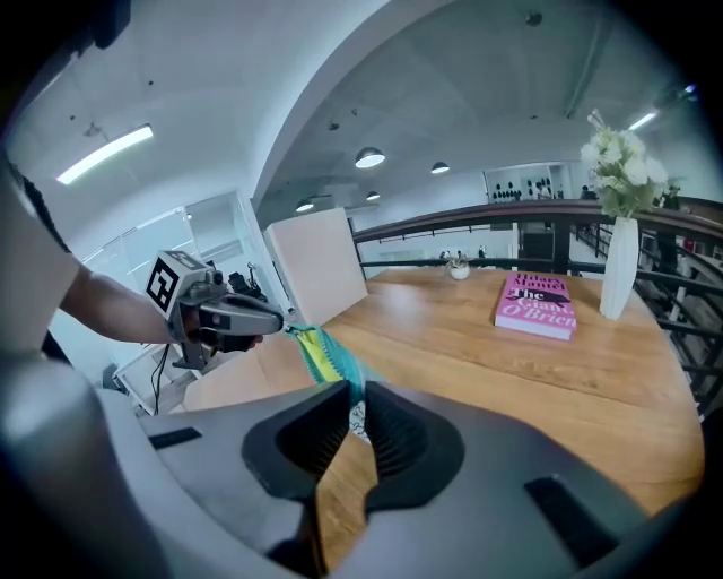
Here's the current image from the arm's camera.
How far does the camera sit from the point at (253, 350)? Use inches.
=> approx. 18.7 in
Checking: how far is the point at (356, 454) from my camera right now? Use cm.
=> approx. 16.8 cm
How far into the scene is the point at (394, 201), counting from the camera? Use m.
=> approx. 5.525 m
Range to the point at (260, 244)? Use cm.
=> approx. 247.2 cm
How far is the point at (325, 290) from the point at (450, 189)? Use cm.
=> approx. 575.5 cm
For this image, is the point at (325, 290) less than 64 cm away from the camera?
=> yep
